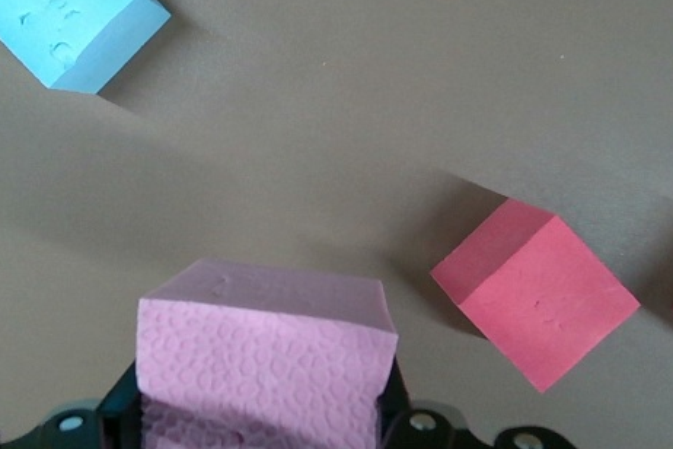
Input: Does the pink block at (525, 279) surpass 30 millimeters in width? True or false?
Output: True.
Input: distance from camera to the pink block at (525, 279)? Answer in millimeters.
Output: 257
